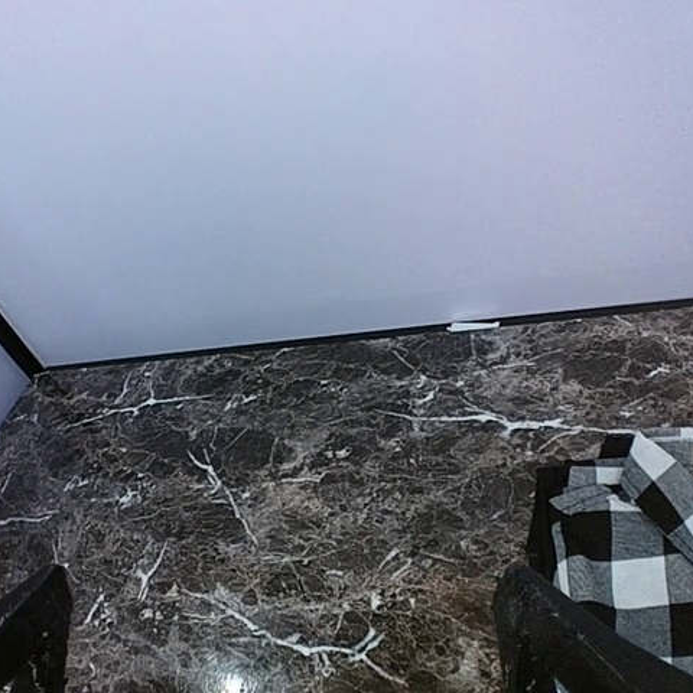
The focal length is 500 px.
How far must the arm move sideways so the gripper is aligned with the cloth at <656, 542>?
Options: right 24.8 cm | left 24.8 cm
right 24.8 cm
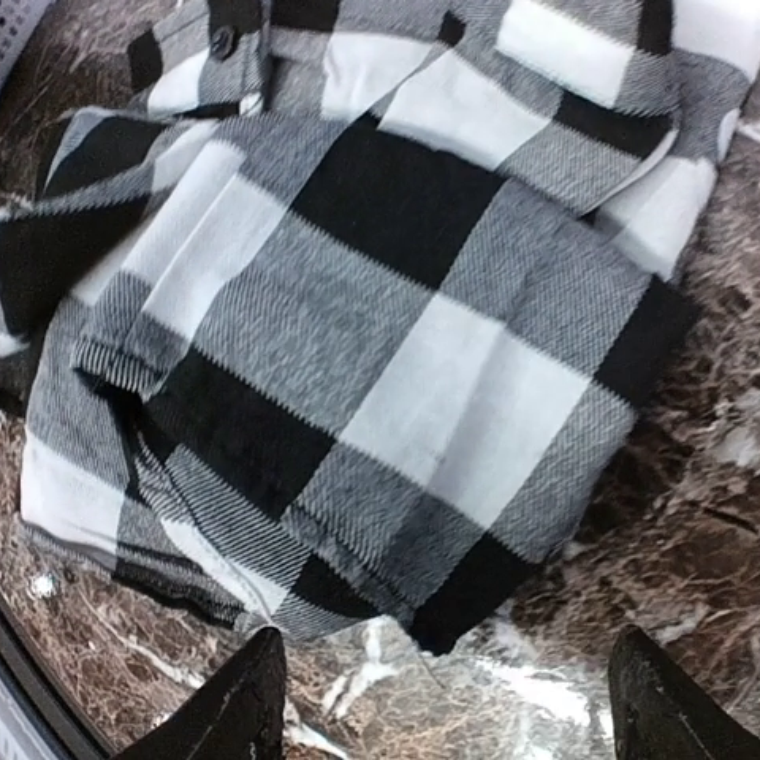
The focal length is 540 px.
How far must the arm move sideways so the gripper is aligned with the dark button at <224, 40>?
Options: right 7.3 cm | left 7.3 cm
left 7.3 cm
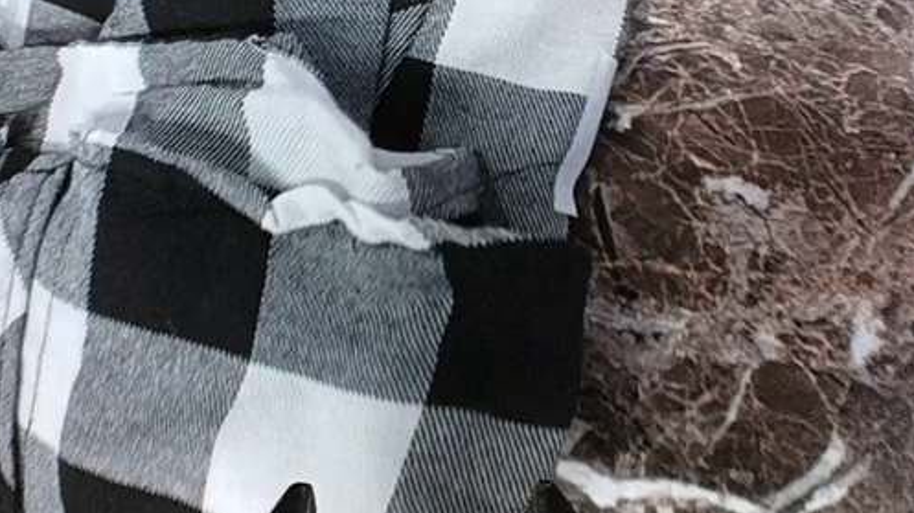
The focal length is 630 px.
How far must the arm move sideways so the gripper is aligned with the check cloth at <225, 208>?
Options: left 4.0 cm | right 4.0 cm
left 4.0 cm
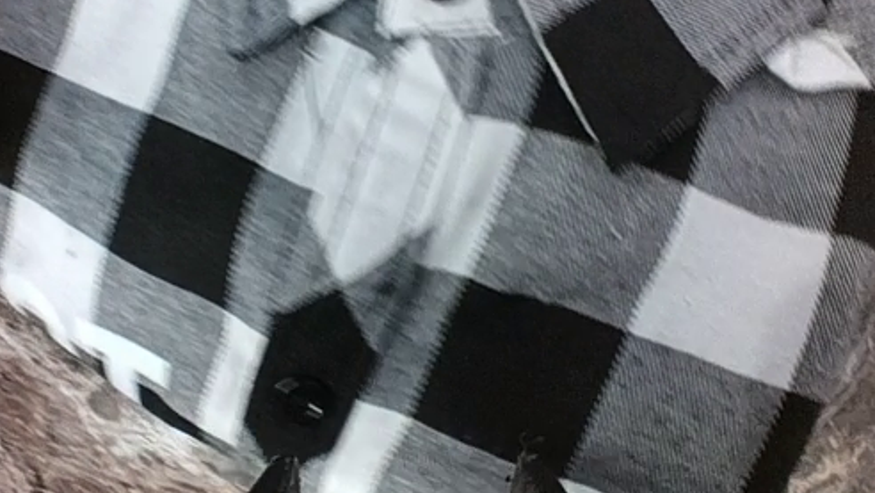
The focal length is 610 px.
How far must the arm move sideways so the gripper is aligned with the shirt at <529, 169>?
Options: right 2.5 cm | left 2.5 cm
right 2.5 cm
